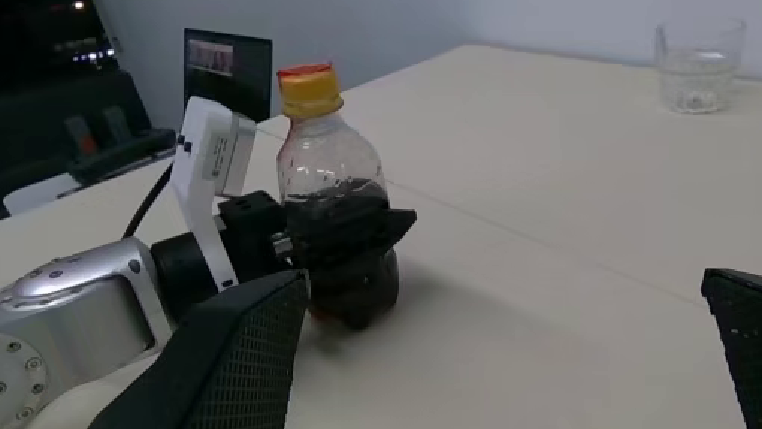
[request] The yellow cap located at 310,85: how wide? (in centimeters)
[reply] About 3.2 cm
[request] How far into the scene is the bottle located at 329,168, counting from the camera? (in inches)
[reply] About 13.3 in
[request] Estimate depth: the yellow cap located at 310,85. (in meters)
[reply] About 0.324 m
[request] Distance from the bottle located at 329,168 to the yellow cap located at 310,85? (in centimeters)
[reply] About 4.6 cm
